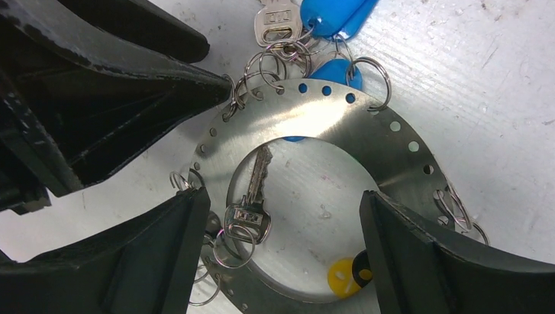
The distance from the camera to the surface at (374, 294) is 6.2 in.
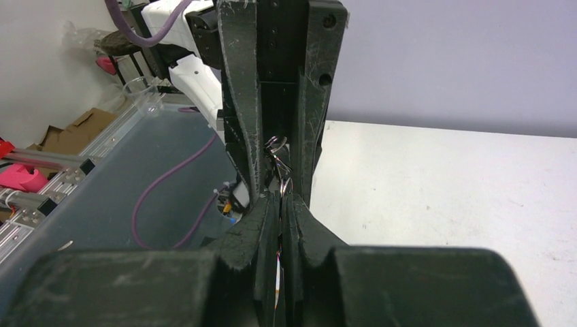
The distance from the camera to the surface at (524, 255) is 17.5 in.
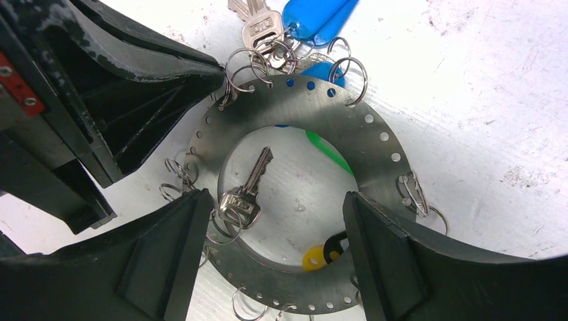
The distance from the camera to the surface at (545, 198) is 5.3 in.
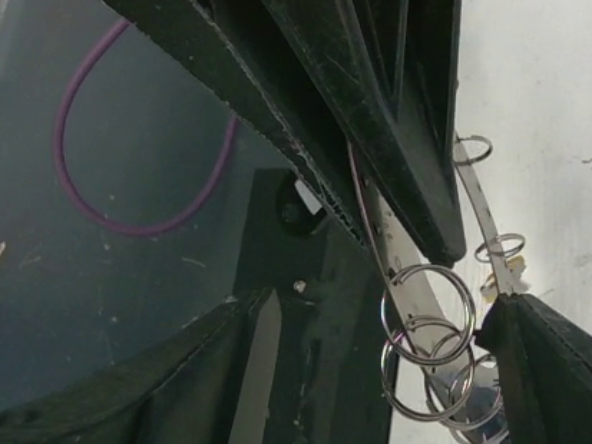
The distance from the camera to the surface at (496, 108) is 15.7 in.
